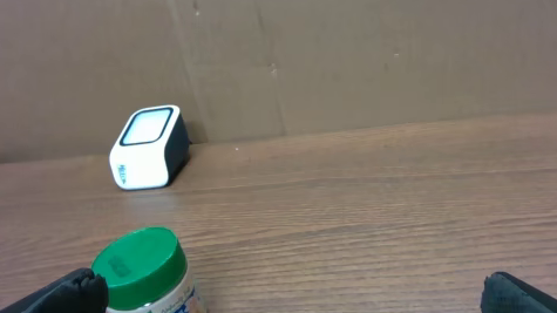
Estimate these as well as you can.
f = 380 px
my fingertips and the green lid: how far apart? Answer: 22.3 cm
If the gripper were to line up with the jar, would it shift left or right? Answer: left
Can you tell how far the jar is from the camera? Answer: 27.5 cm
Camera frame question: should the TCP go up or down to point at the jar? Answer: down
